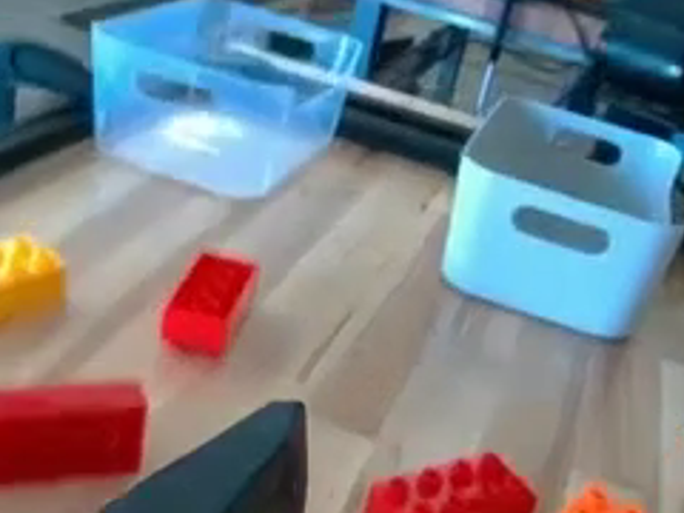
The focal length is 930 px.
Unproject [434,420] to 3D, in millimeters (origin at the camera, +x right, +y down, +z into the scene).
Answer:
(45, 78, 434)

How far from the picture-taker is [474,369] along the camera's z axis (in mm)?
482

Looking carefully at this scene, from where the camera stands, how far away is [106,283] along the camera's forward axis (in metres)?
0.486

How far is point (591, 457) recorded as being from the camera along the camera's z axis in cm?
43.0

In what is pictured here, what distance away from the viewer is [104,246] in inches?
20.49

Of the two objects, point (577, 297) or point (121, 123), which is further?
point (121, 123)

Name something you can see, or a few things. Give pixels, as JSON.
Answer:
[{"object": "clear tray", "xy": [212, 92]}]

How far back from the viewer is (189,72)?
59.5 cm

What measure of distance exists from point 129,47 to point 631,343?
0.361m

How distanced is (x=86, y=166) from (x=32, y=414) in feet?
0.989

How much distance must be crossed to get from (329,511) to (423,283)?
22.0 cm

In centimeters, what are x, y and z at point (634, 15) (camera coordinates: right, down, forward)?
(20.9, -17.2, 64.7)

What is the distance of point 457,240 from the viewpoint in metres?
0.551

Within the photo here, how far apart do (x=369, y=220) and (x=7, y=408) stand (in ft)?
1.092

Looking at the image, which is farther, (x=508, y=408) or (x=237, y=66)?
(x=237, y=66)

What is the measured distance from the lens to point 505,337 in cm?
51.8

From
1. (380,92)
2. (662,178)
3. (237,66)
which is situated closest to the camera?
(662,178)

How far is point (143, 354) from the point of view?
0.435 m
